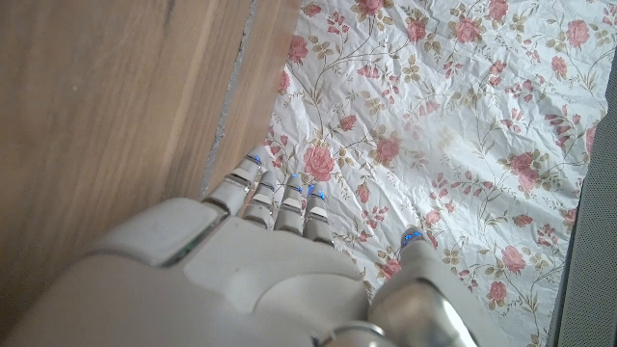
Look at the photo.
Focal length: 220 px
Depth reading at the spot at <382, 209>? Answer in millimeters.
531mm.

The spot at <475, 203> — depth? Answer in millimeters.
552mm.

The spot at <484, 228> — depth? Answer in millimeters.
552mm.

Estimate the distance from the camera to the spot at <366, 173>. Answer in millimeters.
539mm.

